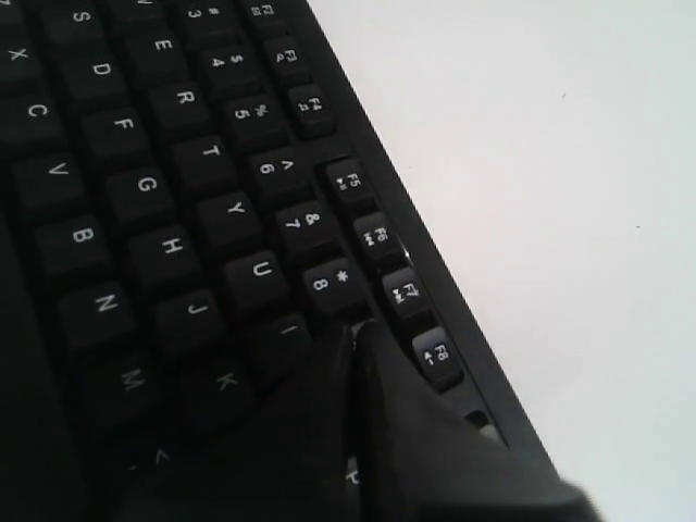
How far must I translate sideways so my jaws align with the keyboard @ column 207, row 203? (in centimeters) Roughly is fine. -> That's 4 centimeters to the left.
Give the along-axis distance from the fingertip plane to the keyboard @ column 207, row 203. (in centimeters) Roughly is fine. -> About 4 centimeters along the axis.
